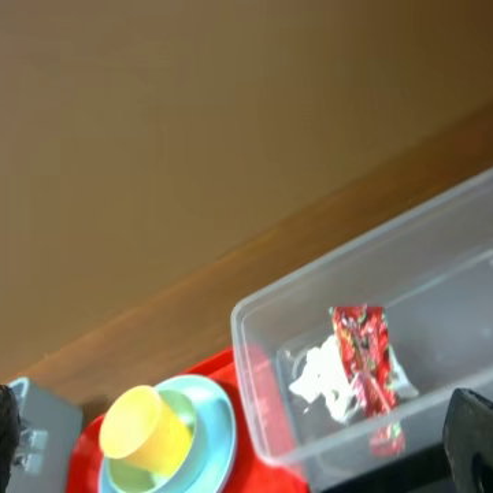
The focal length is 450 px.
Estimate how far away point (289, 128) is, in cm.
62.2
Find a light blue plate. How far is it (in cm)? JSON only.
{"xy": [195, 385], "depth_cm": 54.5}
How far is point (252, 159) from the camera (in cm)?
64.2
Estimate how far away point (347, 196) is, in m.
0.67
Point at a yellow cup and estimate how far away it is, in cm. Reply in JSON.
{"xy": [145, 438], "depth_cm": 42.7}
